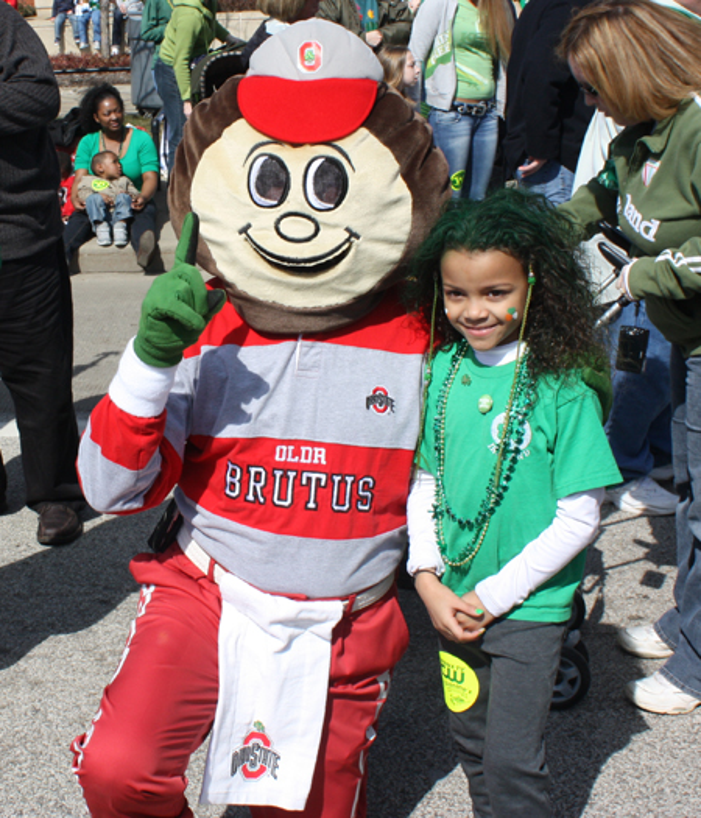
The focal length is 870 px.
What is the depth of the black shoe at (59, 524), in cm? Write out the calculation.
Opposite edges: (37, 526), (83, 526)
True span across the line of sight: about 17.5 cm
Span in the image = 83 - 37 = 46 px
Distance from the camera = focal length * true span / span in the image = 870 * 17.5 / 46 = 331.0 cm
